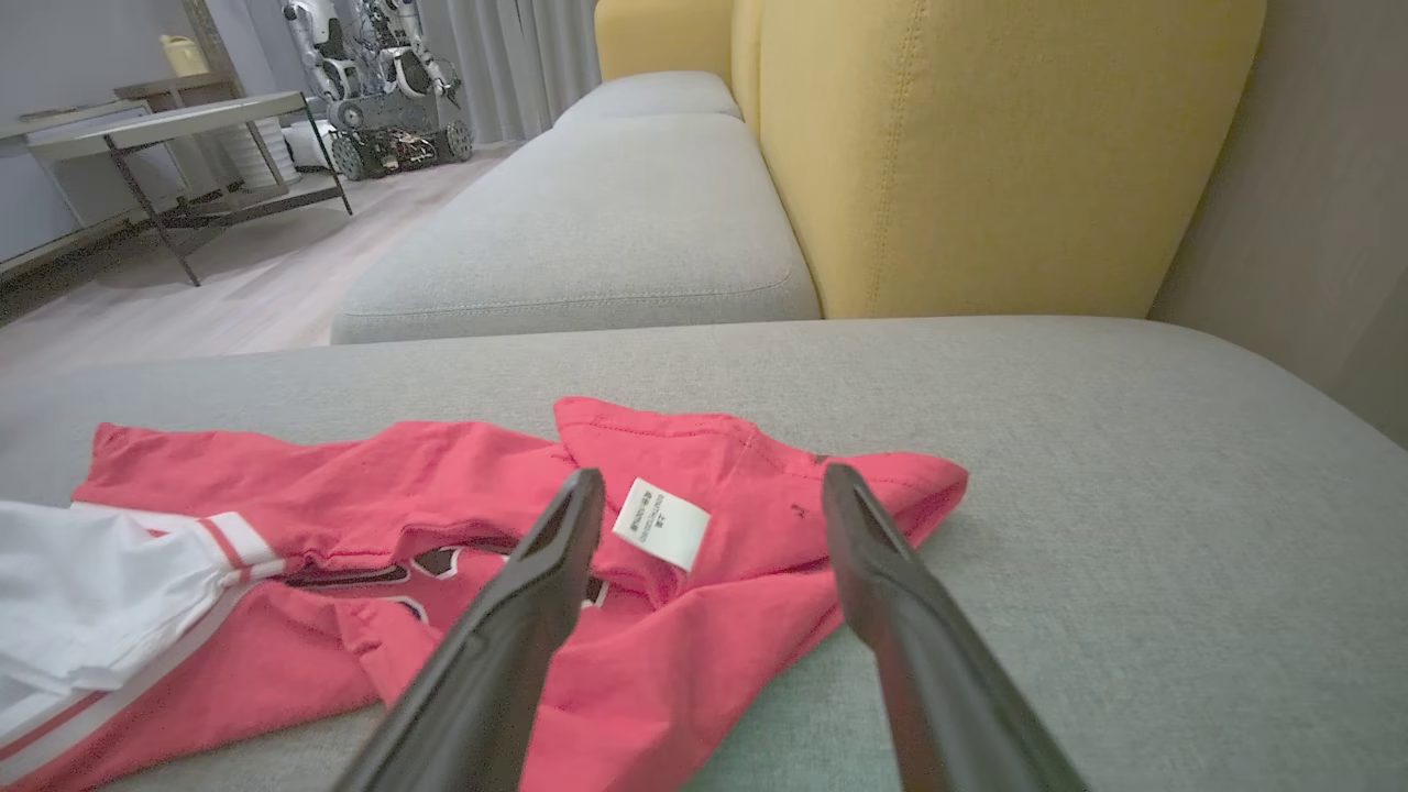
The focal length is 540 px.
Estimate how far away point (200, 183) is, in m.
2.540
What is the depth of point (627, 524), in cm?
19.2
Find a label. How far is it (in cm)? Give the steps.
Pixel: (660, 525)
Opposite edges: (623, 505), (700, 543)
Size in pixels = √((700 − 623)² + (543 − 505)²) = 86 px
Physical size ≈ 3.1 cm
Distance = focal length × physical size / size in pixels = 540 × 3.1 / 86 = 19.5 cm
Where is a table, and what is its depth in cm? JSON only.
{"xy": [166, 127], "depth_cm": 149.9}
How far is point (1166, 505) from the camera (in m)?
0.244
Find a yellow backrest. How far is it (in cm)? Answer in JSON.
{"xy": [990, 144], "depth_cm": 42.4}
